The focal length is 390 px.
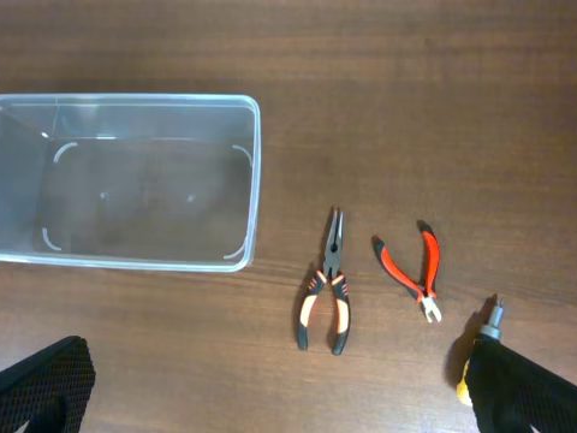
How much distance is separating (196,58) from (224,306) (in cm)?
34.0

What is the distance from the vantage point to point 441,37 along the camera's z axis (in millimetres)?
524

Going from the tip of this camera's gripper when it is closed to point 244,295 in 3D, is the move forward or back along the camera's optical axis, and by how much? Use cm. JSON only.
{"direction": "forward", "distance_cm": 38.0}

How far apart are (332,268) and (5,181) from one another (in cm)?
41.1

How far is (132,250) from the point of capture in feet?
1.62

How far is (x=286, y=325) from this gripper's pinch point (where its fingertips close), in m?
0.38

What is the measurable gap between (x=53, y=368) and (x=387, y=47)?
0.55m

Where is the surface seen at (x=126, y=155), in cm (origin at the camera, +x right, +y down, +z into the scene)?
(-21.7, -8.2, 51.7)

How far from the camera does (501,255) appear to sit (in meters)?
0.47

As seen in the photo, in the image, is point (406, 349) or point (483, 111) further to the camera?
point (483, 111)

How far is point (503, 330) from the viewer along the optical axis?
451 millimetres

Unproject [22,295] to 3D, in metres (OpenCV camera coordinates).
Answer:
(-0.344, 0.102, 0.491)

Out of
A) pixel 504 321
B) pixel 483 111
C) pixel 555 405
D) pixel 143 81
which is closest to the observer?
pixel 555 405

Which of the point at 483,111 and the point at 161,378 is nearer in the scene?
the point at 161,378

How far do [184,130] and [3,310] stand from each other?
0.33m

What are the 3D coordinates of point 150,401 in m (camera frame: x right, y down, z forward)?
(-0.164, 0.219, 0.458)

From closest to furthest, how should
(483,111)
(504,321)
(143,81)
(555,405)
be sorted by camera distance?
1. (555,405)
2. (504,321)
3. (483,111)
4. (143,81)

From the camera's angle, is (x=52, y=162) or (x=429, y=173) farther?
(x=52, y=162)

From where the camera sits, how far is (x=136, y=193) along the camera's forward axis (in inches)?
19.95

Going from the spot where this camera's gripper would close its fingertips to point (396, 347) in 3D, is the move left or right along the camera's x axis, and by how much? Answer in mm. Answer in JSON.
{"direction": "right", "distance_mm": 127}

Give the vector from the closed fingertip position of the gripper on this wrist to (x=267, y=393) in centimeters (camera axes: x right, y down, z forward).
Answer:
(-2.2, 17.1, 35.7)

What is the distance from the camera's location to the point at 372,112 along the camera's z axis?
50.9 cm

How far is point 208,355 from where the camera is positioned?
0.46 m

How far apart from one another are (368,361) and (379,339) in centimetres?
2.8

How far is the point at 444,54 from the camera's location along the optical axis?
1.702 feet

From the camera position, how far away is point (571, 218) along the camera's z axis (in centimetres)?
47.0

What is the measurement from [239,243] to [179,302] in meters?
0.10
